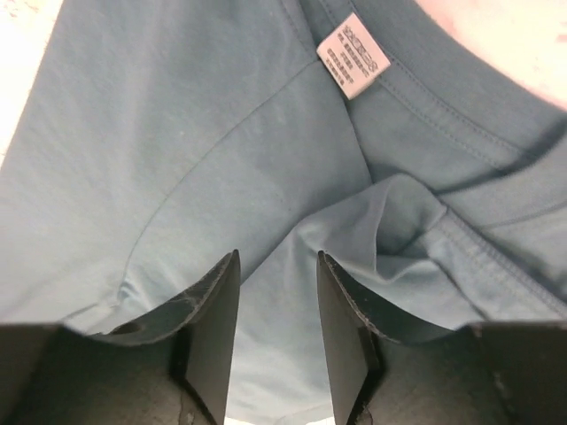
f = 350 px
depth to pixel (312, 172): 16.8 centimeters.
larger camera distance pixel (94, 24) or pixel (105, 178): Pixel (105, 178).
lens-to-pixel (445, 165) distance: 14.9 centimeters.
